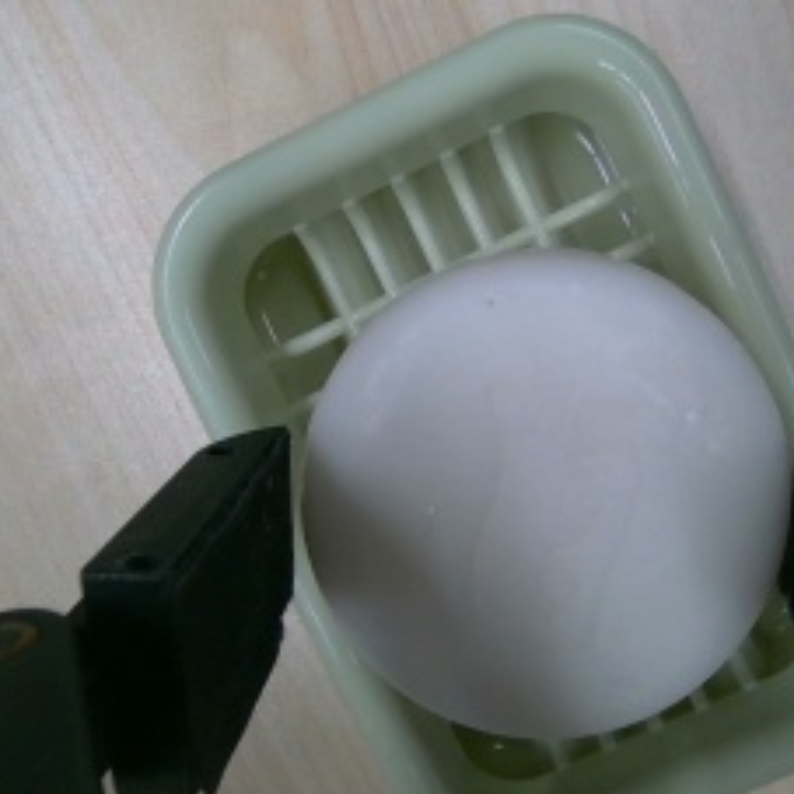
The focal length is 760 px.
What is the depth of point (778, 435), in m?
0.08
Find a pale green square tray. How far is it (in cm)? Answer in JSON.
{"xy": [529, 148], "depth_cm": 12.9}
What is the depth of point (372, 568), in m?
0.08
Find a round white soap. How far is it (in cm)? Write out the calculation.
Location: (543, 508)
Opposite edges: (545, 253), (545, 736)
Span in the image = 736 - 253 = 483 px
Physical span ≈ 5.1 cm
Distance = focal length · physical span / span in the image = 760 · 5.1 / 483 = 8.0 cm
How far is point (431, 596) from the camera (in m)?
0.08
